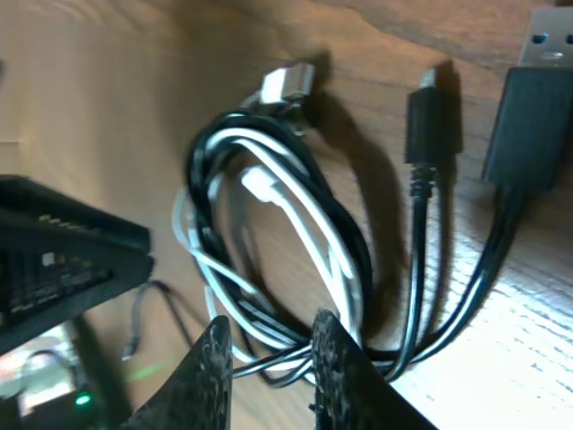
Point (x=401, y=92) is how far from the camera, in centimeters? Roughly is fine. 12 cm
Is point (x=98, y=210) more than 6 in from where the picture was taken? yes
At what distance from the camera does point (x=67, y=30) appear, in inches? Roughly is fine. 16 in
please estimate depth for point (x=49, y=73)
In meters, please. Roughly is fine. 0.51 m
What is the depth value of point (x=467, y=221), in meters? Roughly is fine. 0.11 m
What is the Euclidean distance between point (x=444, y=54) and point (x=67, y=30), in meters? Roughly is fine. 0.45 m
